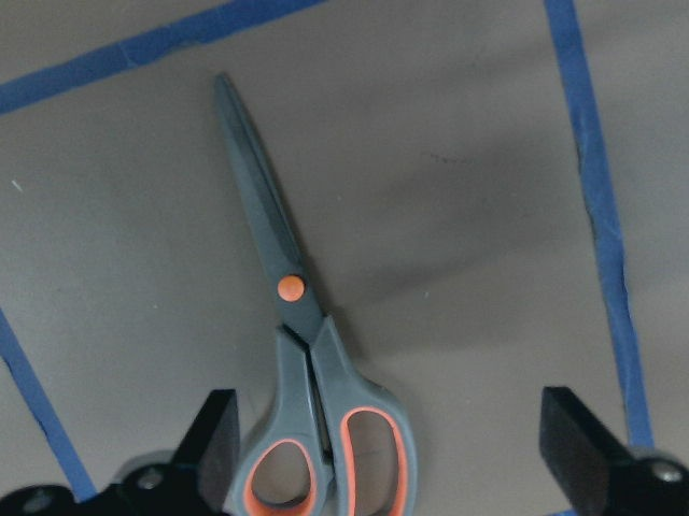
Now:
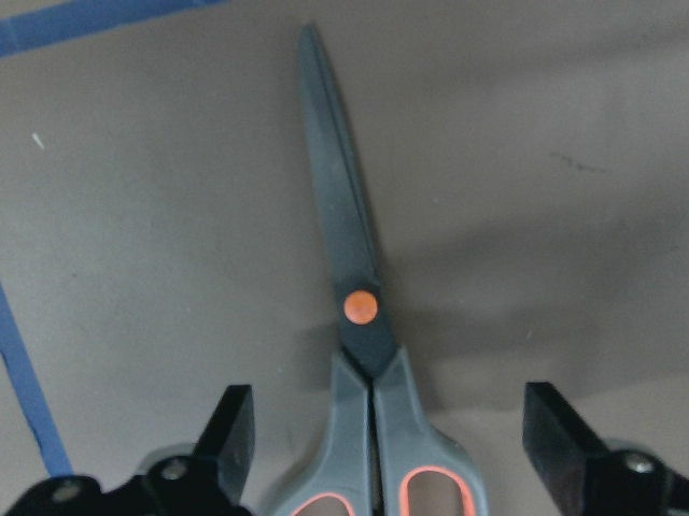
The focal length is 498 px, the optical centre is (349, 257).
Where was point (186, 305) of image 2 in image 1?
[153, 304]
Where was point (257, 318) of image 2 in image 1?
[211, 307]
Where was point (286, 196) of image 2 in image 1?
[221, 207]
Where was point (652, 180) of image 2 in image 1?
[500, 164]
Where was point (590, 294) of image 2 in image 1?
[467, 257]
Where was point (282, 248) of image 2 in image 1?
[224, 249]
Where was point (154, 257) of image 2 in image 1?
[122, 268]
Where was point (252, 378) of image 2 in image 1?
[213, 356]
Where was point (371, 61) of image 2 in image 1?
[273, 96]
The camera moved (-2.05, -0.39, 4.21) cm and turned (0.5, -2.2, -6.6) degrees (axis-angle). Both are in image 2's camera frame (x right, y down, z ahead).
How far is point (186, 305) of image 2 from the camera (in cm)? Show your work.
Same point in image 1: (153, 304)
Lens distortion: small
With the camera's turn undone = (153, 304) rotated by (-0.5, 2.2, 6.6) degrees = (170, 286)
Parallax in y = 286 - 305 = -19 px
Pixels from centre = 286 - 257 = 29 px
Depth = (focal length * move down - pixels from centre * move ahead) / parallax = (498 * (-0.39) - 29 * 4.21) / (-19) = (-194.22 - 122.09) / (-19) = -316.31 / (-19) = 16.6 cm
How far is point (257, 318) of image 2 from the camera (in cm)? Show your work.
Same point in image 1: (211, 307)
Lens distortion: small
With the camera's turn undone = (211, 307) rotated by (-0.5, 2.2, 6.6) degrees = (226, 296)
Parallax in x = 226 - 257 = -31 px
Pixels from centre = 226 - 349 = -123 px
Depth = (focal length * move right - pixels from centre * move ahead) / parallax = (498 * (-2.05) - (-123) * 4.21) / (-31) = (-1020.9 - (-517.83)) / (-31) = -503.07 / (-31) = 16.2 cm
